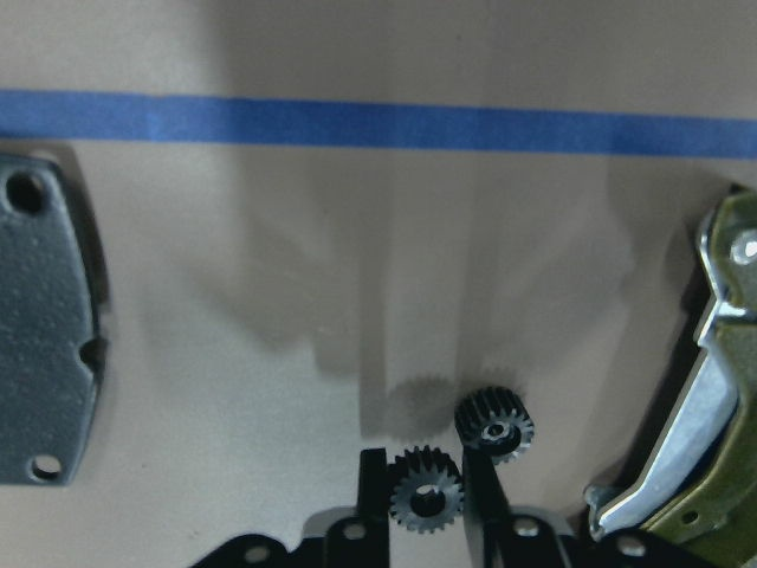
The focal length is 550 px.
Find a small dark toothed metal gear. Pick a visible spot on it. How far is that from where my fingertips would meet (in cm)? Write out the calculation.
Where the fingertips would meet: at (424, 483), depth ≈ 16.0 cm
Small dark toothed metal gear: at (424, 476), depth ≈ 14.9 cm
Forward = object depth - fingertip depth = 14.9 - 16.0 = -1.1 cm
Right of the fingertips ≈ -0.1 cm
Down from the fingertips ≈ -0.6 cm
Straight-line distance = √(forward² + right² + down²) = √((-1.1)² + (-0.1)² + (-0.6)²) = 1.3 cm
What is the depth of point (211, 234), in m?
0.131
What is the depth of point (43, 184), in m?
0.112
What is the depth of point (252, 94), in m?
0.118
